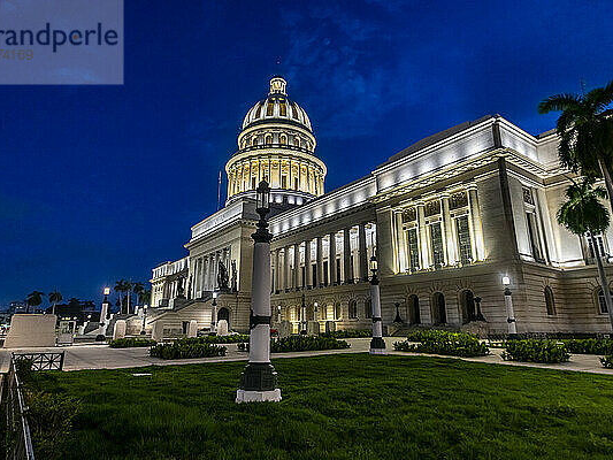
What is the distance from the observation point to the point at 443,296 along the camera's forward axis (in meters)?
39.7

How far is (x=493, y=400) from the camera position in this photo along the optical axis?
28.3 feet

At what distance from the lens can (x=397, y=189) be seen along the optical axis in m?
45.9

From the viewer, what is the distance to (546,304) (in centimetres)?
3659

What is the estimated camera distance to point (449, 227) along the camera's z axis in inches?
1592

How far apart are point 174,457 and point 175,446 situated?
1.11 ft

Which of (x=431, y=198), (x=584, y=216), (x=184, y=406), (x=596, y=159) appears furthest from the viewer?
(x=431, y=198)

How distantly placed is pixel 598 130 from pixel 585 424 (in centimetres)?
2338

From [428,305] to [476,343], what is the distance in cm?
1938

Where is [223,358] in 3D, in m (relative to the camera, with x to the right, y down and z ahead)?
(-4.52, 6.98, 20.44)

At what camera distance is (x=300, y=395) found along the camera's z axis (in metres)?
9.47

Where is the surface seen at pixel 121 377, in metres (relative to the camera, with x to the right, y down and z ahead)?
(-6.28, 5.01, 12.62)

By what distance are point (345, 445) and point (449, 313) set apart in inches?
1395

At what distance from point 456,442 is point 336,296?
4924cm

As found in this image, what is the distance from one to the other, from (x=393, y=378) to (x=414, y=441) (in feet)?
20.1

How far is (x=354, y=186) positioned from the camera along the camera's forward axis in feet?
186

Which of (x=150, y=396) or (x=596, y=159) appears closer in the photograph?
(x=150, y=396)

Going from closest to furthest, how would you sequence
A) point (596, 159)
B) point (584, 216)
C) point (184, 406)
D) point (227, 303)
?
1. point (184, 406)
2. point (596, 159)
3. point (584, 216)
4. point (227, 303)

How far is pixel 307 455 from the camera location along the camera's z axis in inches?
209

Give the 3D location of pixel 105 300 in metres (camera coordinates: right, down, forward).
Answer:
(-29.85, 10.50, 55.14)

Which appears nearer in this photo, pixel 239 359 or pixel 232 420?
pixel 232 420

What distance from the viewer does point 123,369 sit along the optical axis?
15.3 m
